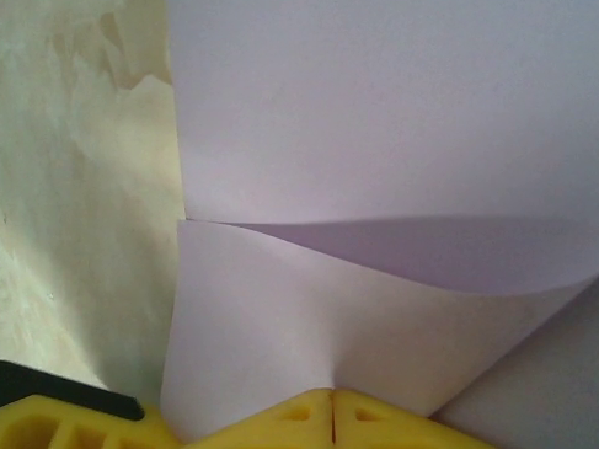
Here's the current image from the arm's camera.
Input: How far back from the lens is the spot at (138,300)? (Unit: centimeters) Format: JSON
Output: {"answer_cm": 15.0}
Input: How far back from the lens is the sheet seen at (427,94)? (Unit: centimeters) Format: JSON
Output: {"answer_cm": 7.1}
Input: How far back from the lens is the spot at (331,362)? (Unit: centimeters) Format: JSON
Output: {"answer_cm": 9.2}
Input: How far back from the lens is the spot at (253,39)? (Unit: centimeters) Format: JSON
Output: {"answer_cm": 9.5}
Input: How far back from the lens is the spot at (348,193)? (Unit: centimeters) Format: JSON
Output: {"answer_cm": 8.4}
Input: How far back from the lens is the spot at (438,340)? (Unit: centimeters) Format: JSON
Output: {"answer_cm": 7.5}
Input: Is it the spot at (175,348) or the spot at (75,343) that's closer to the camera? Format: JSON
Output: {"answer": "spot at (175,348)"}
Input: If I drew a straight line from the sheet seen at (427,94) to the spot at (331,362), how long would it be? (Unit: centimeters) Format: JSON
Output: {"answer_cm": 5.2}
